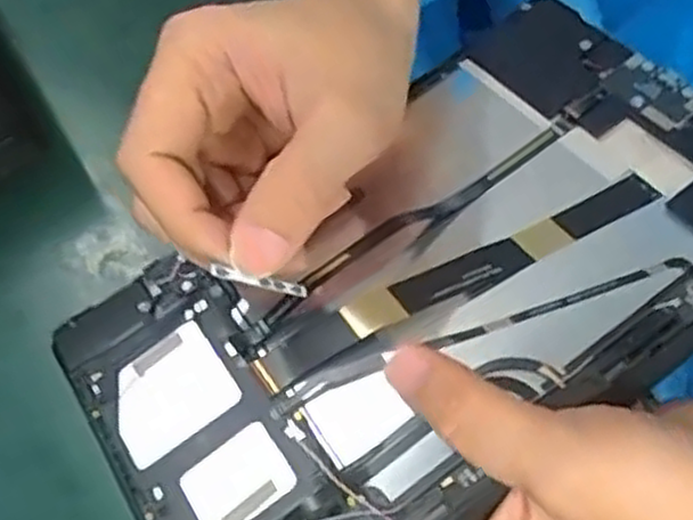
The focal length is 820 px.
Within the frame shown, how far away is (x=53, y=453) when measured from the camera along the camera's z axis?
32.9 cm

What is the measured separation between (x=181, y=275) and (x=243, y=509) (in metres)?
0.10

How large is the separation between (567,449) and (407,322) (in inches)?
2.82

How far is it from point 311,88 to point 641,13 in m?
0.19

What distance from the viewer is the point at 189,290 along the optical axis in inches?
12.03

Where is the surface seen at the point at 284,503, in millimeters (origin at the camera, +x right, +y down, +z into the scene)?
(-19, 74, 249)

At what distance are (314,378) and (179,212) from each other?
0.07 meters

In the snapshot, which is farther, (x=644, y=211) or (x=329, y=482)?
(x=644, y=211)

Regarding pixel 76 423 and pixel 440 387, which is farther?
pixel 76 423

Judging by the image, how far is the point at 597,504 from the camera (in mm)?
216

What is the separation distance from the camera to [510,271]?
274mm

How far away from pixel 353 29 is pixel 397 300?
9.6cm

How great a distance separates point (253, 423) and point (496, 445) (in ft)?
0.28

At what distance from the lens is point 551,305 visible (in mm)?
263

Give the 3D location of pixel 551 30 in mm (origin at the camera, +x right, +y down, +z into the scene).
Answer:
(83, -92, 329)

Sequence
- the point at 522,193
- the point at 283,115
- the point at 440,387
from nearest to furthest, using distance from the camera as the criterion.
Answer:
the point at 440,387
the point at 283,115
the point at 522,193

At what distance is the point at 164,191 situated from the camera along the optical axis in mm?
250

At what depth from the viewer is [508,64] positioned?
33.1 cm

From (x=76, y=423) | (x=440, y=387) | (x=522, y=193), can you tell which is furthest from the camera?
(x=76, y=423)

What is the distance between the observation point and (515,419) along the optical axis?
22.3 cm

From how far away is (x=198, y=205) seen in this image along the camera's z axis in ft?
0.83

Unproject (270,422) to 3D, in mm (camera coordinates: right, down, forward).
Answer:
(-25, 53, 268)

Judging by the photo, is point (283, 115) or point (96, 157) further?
point (96, 157)
